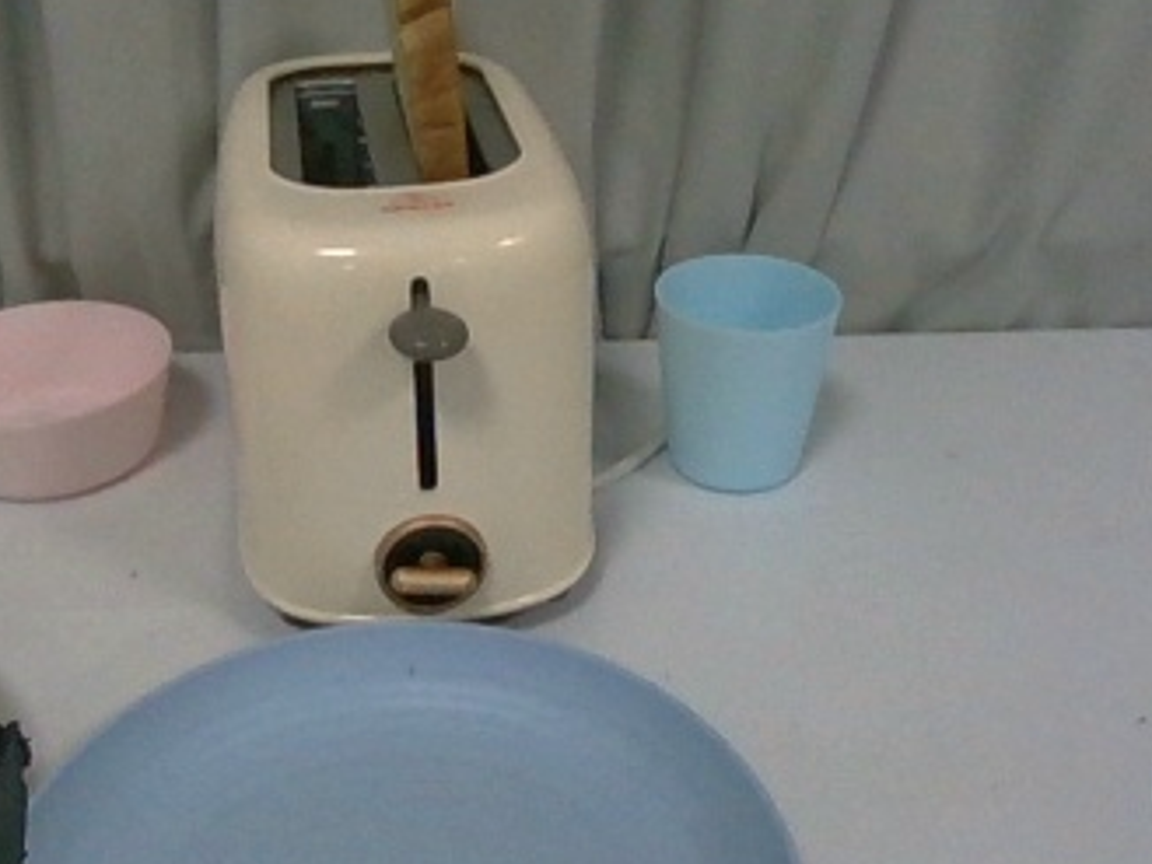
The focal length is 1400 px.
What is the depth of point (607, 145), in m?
0.660
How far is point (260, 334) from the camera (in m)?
0.465
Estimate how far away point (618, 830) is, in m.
0.431
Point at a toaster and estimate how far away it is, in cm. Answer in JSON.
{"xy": [404, 313], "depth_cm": 45.1}
